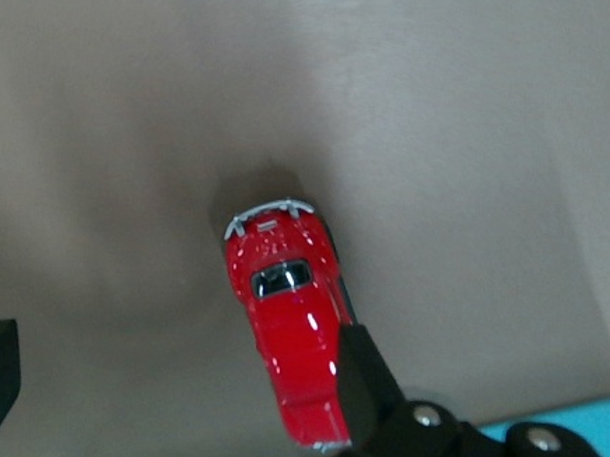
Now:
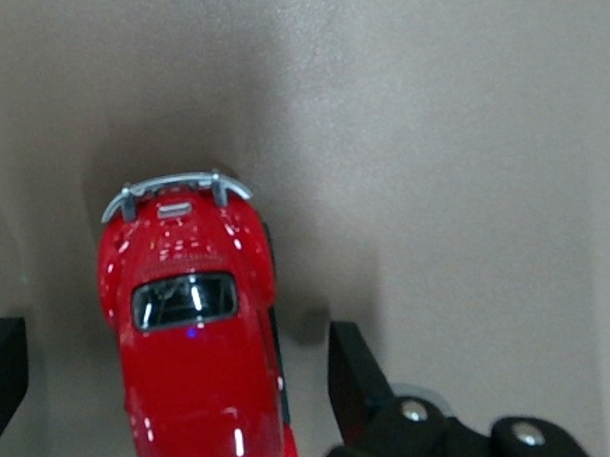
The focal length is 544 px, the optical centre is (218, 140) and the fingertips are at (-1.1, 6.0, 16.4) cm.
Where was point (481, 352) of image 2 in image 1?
[501, 290]
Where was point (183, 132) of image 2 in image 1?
[268, 171]
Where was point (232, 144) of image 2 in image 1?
[302, 173]
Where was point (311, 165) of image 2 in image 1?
[355, 179]
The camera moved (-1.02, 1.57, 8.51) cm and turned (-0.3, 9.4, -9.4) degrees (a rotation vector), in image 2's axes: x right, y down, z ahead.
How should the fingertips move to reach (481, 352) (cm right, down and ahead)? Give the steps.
Same point in image 1: (501, 290)
Lens distortion: small
Without the rotation = (501, 290) rotated by (0.3, -9.4, 9.4) degrees = (370, 312)
Parallax in x = 370 - 481 = -111 px
Pixels from centre = 370 - 218 = 152 px
Depth = (focal length · move right - pixels from centre · move ahead) / parallax = (544 · (-1.02) - 152 · 8.51) / (-111) = (-554.88 - 1293.52) / (-111) = -1848.4 / (-111) = 16.7 cm
Right of the camera ≈ 8.1 cm
Down from the camera ≈ 6.6 cm
From the fingertips = (right, down, depth) - fingertips = (8.1, 6.6, 16.7) - (-1.1, 6.0, 16.4) = (9.2, 0.6, 0.3) cm
If I closed now, would that point be between the fingertips? no
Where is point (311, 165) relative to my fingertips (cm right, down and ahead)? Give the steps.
Same point in image 1: (355, 179)
Lens distortion: small
Without the rotation = (355, 179) rotated by (0.3, -9.4, 9.4) degrees = (256, 189)
Parallax in x = 256 - 311 = -55 px
Pixels from centre = 256 - 218 = 38 px
Depth = (focal length · move right - pixels from centre · move ahead) / parallax = (544 · (-1.02) - 38 · 8.51) / (-55) = (-554.88 - 323.38) / (-55) = -878.26 / (-55) = 16.0 cm
Right of the camera = (x - centre x) · depth / focal length = (311 - 218) · 16.0 / 544 = 2.7 cm
Down from the camera = (y - centre y) · depth / focal length = (165 - 140) · 16.0 / 544 = 0.7 cm
From the fingertips = (right, down, depth) - fingertips = (2.7, 0.7, 16.0) - (-1.1, 6.0, 16.4) = (3.8, -5.3, -0.4) cm
If I closed now, would that point be between the fingertips? no
